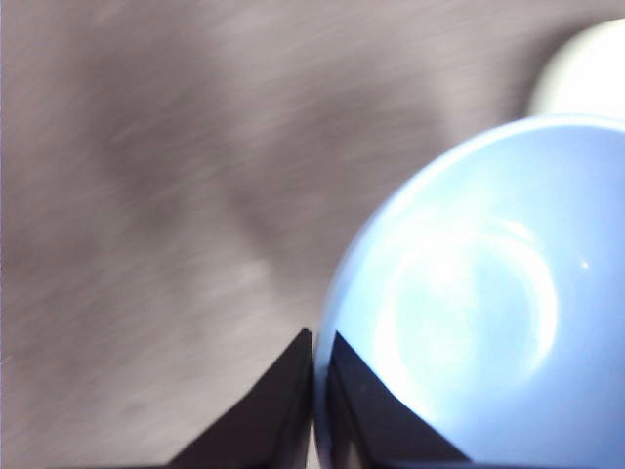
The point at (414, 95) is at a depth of 28 cm.
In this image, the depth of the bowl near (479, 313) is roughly 15 cm.
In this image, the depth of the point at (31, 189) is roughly 22 cm.
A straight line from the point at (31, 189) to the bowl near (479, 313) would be 21 cm long.
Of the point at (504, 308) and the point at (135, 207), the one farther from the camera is the point at (135, 207).
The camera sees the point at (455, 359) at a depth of 15 cm.
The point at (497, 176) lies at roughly 13 cm from the camera.
